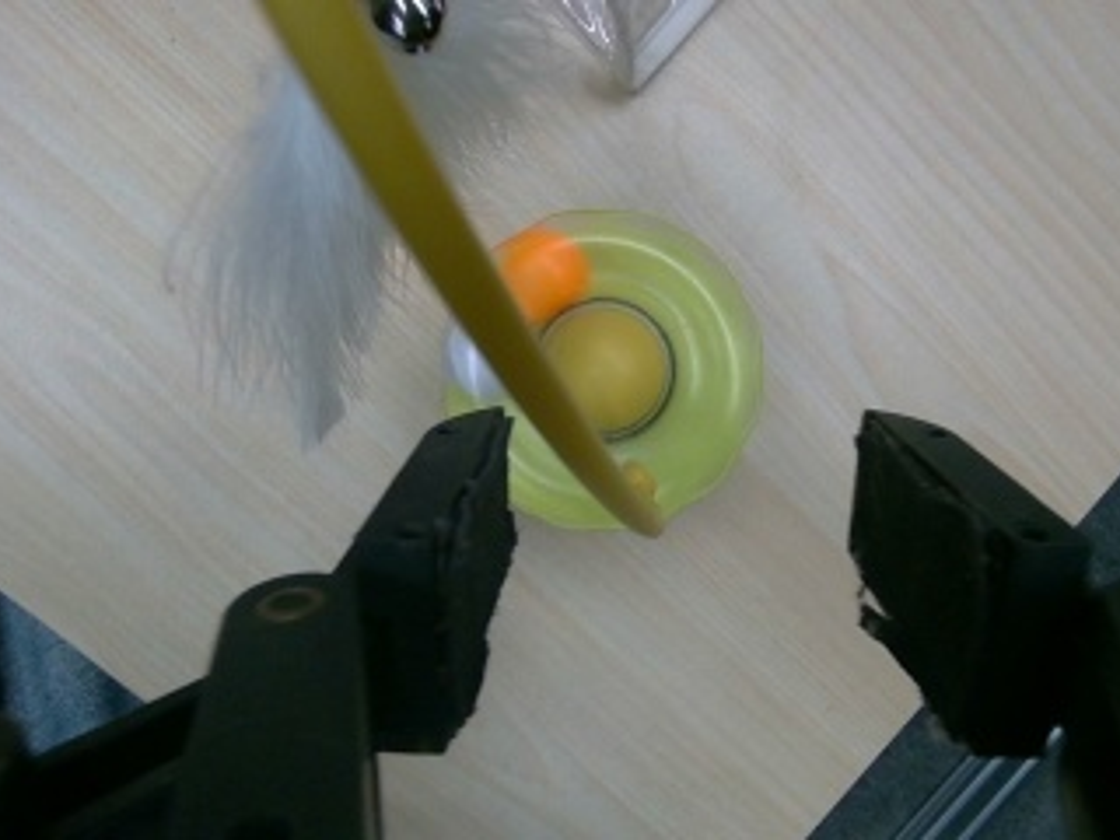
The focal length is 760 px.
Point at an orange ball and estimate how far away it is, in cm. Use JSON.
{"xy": [540, 257], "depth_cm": 19.4}
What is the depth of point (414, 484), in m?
0.081
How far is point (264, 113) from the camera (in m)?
0.231
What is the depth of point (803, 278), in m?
0.263
